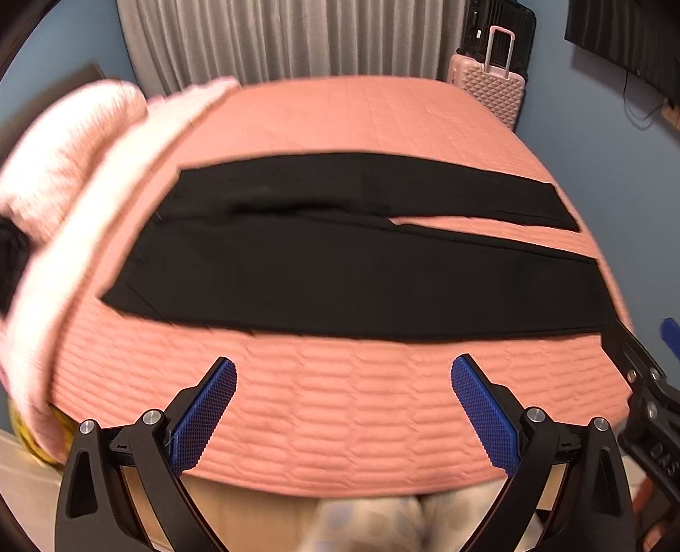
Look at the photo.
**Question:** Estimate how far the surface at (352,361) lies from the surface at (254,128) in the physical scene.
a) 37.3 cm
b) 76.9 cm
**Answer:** b

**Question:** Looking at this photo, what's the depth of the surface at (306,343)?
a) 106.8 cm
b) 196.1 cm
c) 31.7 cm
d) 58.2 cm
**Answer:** c

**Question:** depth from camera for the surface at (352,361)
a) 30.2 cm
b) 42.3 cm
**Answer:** a

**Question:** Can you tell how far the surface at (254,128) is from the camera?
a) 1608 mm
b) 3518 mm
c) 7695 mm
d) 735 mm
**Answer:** d

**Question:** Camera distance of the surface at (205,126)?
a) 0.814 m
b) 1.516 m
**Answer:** a

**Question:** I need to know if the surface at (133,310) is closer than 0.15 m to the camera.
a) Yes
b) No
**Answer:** b

